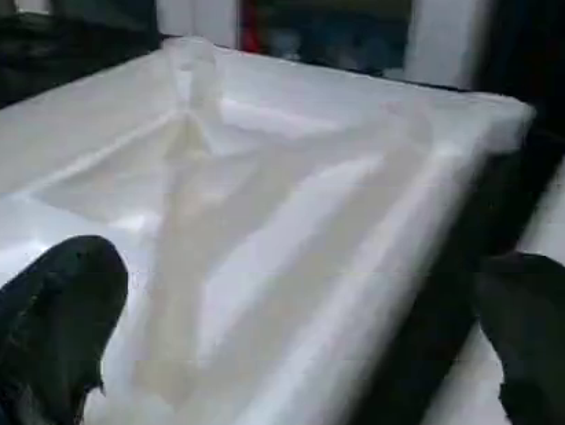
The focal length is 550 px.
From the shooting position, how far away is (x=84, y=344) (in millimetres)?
76

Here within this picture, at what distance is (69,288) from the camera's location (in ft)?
0.238

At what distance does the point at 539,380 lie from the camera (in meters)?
0.078

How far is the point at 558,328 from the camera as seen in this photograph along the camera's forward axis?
0.243ft

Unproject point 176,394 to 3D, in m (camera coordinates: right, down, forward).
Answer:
(-0.041, 0.071, 0.205)

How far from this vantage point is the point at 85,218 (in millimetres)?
332

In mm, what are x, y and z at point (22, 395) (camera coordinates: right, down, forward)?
(-30, 21, 60)

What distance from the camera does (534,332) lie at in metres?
0.079

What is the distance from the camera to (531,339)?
0.080m

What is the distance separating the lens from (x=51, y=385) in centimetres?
6.7

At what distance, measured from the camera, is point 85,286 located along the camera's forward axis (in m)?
0.077

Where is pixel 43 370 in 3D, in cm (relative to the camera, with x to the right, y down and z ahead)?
(-3.0, 2.0, 6.5)
